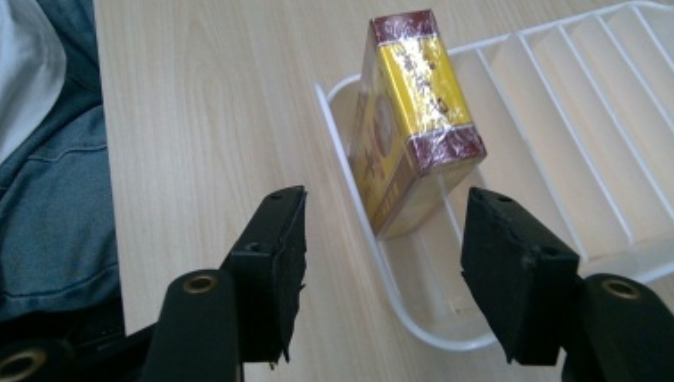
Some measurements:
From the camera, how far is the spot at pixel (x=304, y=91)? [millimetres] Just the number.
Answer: 270
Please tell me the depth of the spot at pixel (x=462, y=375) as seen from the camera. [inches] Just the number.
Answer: 8.5
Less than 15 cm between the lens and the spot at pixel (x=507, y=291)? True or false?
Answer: True.
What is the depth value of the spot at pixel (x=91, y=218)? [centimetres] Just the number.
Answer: 33.8
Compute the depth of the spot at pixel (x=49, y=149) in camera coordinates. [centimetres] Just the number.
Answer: 35.6
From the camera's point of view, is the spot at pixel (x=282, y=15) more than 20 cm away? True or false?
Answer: True.
